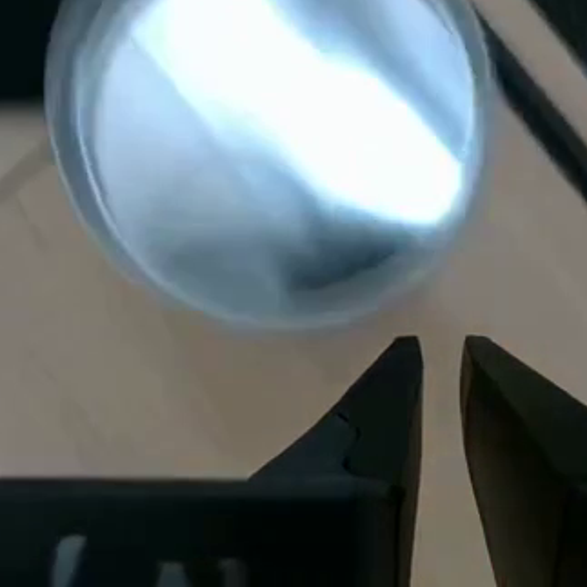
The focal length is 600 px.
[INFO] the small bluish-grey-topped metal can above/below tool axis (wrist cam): 1.7 inches up.
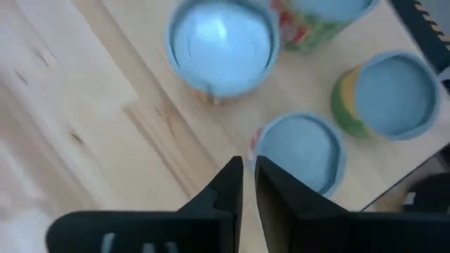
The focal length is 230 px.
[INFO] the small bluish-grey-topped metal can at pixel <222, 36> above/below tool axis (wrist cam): 2.3 inches up.
